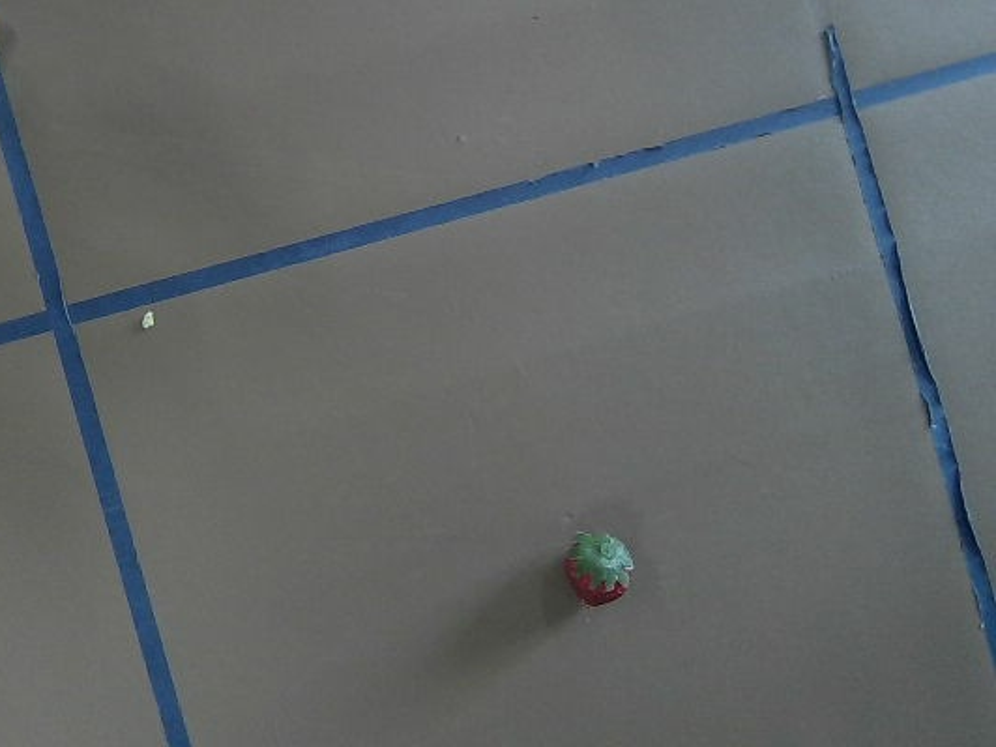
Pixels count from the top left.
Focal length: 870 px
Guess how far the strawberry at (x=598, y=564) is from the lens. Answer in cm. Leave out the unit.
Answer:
39.3
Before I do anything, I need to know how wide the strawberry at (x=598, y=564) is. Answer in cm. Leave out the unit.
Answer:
2.9
